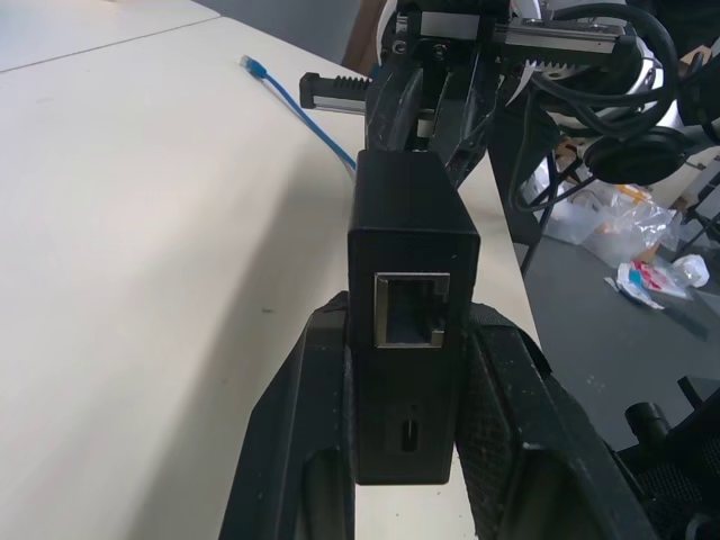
> Estimate the camera's range to the small black box at (x=413, y=305). Give it in m.
Approximately 0.072 m.
> Estimate the camera's range to the spot at (x=236, y=367). Give it in m.
Approximately 0.184 m.
> Estimate the camera's range to the spot at (x=478, y=448). Give it in m.
Approximately 0.070 m.
